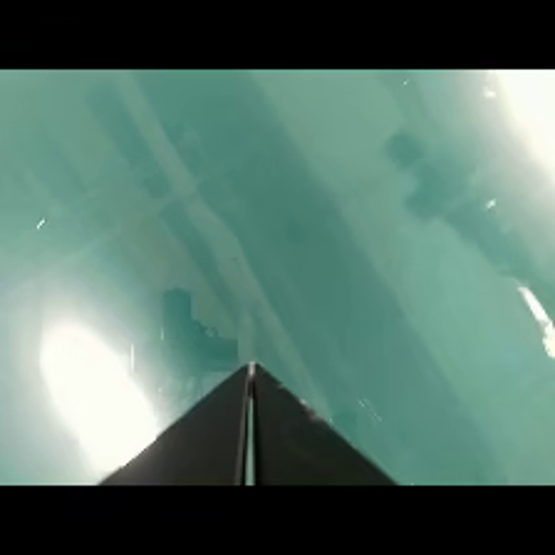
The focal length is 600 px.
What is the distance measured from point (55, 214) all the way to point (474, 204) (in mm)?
308

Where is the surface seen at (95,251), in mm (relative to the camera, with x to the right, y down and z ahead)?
(-116, -25, 422)

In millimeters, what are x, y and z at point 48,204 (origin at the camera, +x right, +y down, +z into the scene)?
(-149, -59, 421)

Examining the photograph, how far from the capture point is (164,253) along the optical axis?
0.43 meters

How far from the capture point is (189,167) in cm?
43.1

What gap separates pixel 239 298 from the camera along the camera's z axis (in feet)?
1.41

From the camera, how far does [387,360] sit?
1.442ft

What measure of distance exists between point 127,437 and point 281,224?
18.7 centimetres

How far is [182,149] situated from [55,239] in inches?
4.34

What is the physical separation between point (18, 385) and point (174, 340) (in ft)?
0.37

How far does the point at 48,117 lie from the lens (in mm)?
423

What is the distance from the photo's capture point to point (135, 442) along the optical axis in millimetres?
418

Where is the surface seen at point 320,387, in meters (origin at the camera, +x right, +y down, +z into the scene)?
(0.045, 0.073, 0.434)

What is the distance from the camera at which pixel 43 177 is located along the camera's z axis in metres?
0.42

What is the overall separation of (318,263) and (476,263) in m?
0.12

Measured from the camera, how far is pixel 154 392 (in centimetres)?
42.1

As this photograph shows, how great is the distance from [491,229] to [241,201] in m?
0.19

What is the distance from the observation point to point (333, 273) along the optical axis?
43.7 cm
